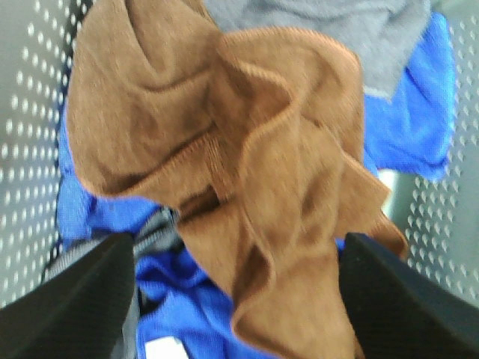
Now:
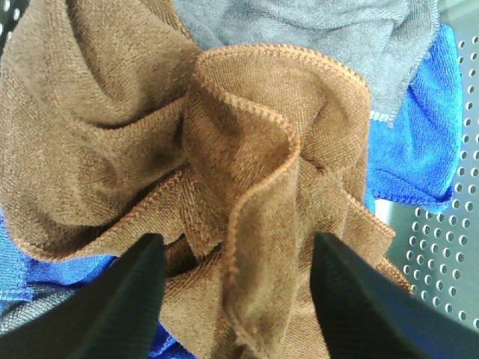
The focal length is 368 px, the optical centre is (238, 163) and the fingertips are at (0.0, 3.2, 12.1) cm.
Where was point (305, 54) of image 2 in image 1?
[306, 34]
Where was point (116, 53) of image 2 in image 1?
[159, 35]
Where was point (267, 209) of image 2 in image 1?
[273, 149]
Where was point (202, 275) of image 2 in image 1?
[224, 212]
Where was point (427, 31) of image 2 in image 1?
[420, 18]
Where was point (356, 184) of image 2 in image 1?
[354, 146]
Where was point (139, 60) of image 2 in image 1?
[176, 41]
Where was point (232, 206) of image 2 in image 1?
[244, 142]
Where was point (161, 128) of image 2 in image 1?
[192, 93]
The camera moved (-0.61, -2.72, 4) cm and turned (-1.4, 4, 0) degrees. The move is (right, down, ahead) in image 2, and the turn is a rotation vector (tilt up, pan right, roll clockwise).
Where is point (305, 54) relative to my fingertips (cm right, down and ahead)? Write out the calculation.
Match in image 1: (306, 34)
Lens distortion: small
Without the rotation = (306, 34) rotated by (1.4, -4, 0) degrees = (280, 25)
Shift in y = 25 - 54 = -29 px
Pixels from centre = 25 - 163 = -138 px
Depth = (focal length × move down - pixels from centre × move ahead) / shift = (368 × (-2.72) - (-138) × 4) / (-29) = (-1000.96 - (-552)) / (-29) = -448.96 / (-29) = 15.5 cm
Right of the camera = (x - centre x) × depth / focal length = (305 - 238) × 15.5 / 368 = 2.8 cm
Down from the camera = (y - centre y) × depth / focal length = (54 - 163) × 15.5 / 368 = -4.6 cm
Offset = (right, down, depth) - fingertips = (2.8, -4.6, 15.5) - (0.0, 3.2, 12.1) = (2.8, -7.8, 3.4) cm
Between the fingers? no
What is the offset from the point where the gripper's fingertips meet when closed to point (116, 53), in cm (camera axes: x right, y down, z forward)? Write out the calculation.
Match in image 1: (159, 35)
Lens distortion: small
Without the rotation = (159, 35) rotated by (1.4, -4, 0) degrees = (131, 22)
Shift in y = 22 - 53 = -31 px
Pixels from centre = 22 - 163 = -141 px
Depth = (focal length × move down - pixels from centre × move ahead) / shift = (368 × (-2.72) - (-141) × 4) / (-31) = (-1000.96 - (-564)) / (-31) = -436.96 / (-31) = 14.1 cm
Right of the camera = (x - centre x) × depth / focal length = (116 - 238) × 14.1 / 368 = -4.7 cm
Down from the camera = (y - centre y) × depth / focal length = (53 - 163) × 14.1 / 368 = -4.2 cm
Offset = (right, down, depth) - fingertips = (-4.7, -4.2, 14.1) - (0.0, 3.2, 12.1) = (-4.7, -7.4, 2.0) cm
Between the fingers? no
